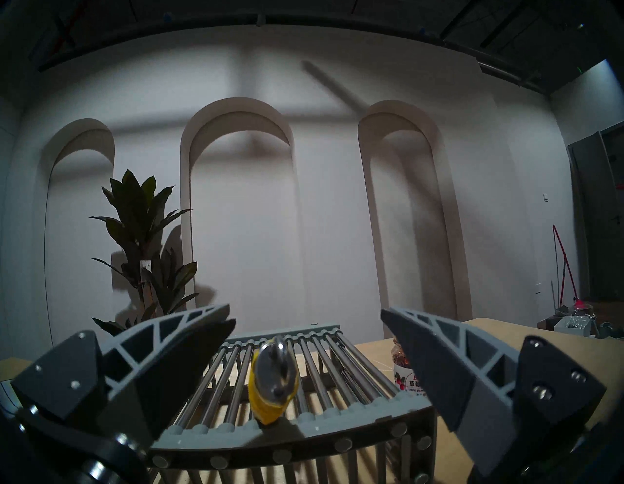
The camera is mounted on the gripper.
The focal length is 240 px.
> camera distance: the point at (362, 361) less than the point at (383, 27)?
yes
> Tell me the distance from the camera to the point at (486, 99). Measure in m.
2.04 meters
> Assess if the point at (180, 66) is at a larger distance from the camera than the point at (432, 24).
no
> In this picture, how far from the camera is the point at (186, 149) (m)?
1.64 meters
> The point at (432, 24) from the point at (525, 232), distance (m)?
3.61 meters
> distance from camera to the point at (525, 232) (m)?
1.92 meters
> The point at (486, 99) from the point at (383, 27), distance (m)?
1.25 meters
